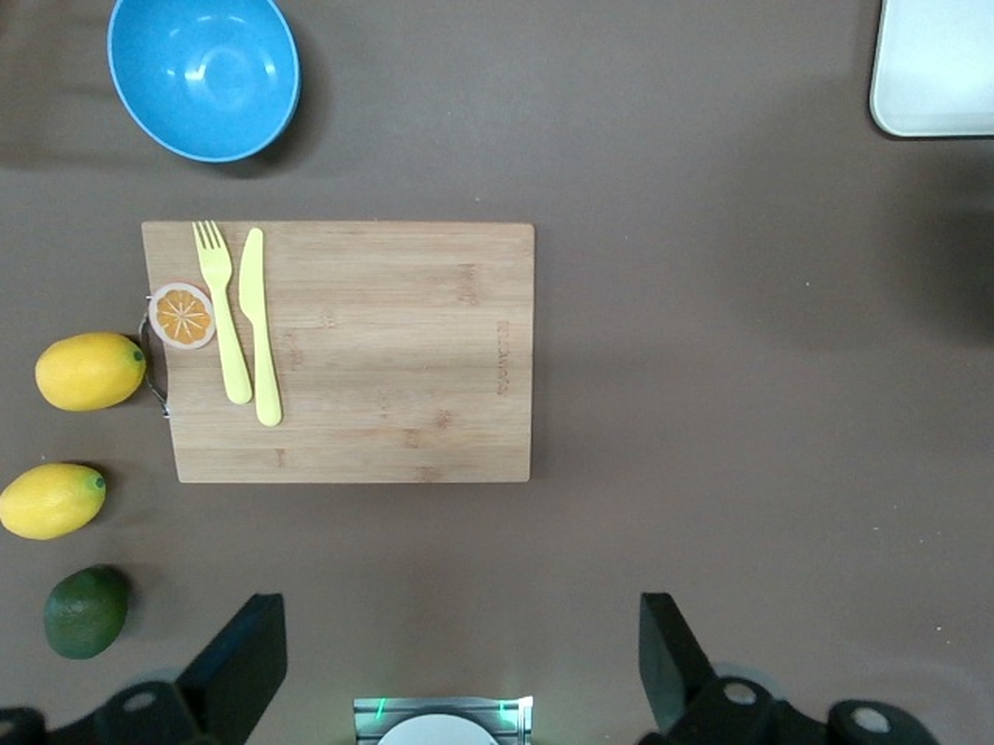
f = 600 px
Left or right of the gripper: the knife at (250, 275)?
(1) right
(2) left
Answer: (2) left
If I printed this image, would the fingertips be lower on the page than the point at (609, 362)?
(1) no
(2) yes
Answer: (2) yes
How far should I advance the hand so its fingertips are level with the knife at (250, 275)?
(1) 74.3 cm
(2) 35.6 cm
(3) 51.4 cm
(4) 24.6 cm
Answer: (2) 35.6 cm
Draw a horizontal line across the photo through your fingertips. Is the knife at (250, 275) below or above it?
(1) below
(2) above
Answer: (2) above
